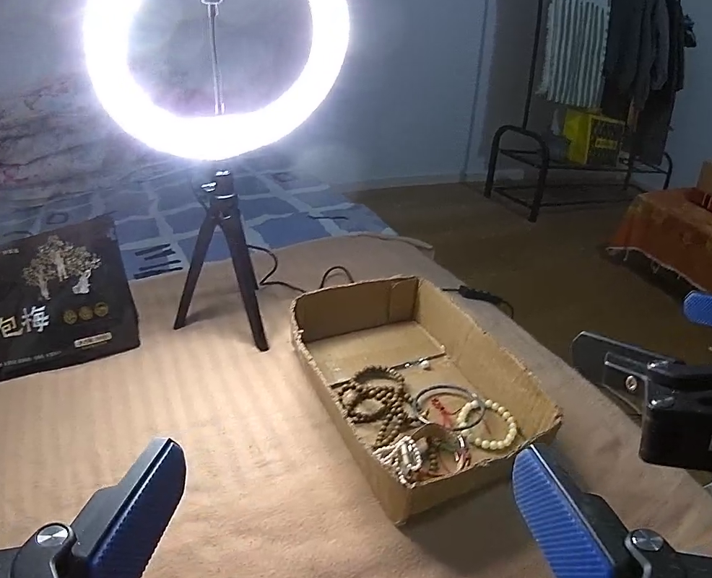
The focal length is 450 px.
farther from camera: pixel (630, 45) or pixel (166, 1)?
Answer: My answer is pixel (630, 45).
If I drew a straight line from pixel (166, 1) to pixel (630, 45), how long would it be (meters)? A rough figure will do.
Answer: About 2.3m, straight-line.
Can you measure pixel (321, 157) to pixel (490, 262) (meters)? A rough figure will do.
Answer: Roughly 0.9m in a straight line.
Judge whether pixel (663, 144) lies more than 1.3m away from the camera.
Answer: yes
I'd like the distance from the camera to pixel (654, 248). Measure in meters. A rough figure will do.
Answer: Close to 1.4m.
